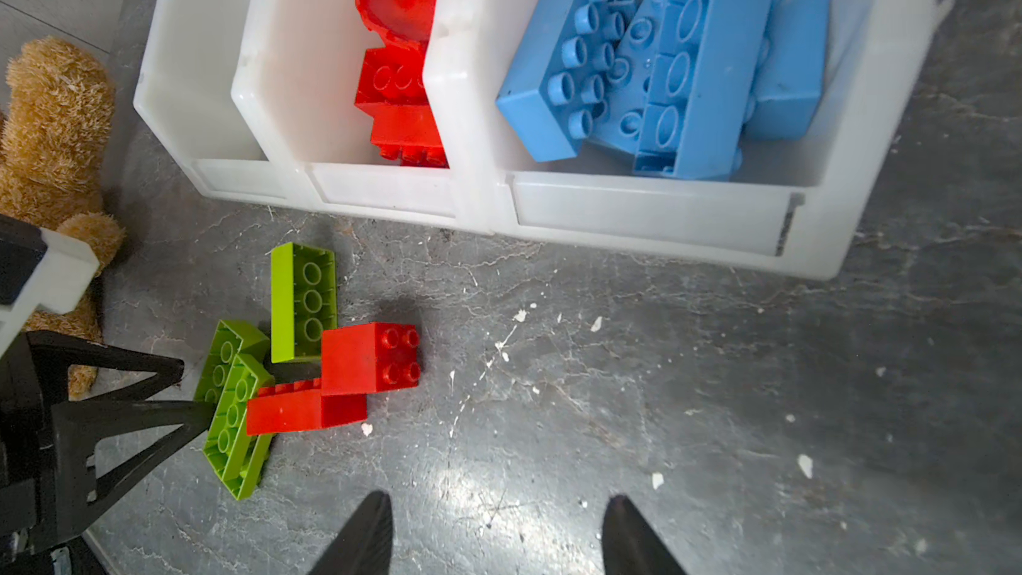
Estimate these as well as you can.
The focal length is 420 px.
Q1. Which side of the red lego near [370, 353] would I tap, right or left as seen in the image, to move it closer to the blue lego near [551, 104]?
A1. Left.

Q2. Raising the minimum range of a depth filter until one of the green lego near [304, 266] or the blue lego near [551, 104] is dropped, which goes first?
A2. The blue lego.

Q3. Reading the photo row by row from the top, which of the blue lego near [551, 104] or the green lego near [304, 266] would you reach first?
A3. The blue lego.

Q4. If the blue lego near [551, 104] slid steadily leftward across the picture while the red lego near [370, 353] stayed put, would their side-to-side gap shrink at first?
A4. Yes.

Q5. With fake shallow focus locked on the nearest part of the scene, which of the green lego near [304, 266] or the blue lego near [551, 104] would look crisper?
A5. The blue lego.

